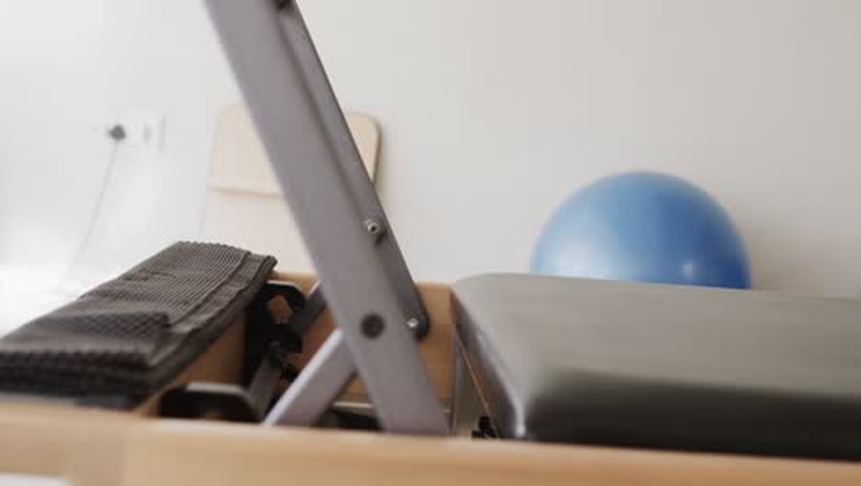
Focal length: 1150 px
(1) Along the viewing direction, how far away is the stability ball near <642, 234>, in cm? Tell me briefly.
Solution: Relative to the camera, the stability ball near <642, 234> sits at a depth of 338.9 centimeters.
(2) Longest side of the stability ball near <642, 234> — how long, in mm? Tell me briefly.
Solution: At full length, the stability ball near <642, 234> measures close to 590 millimeters.
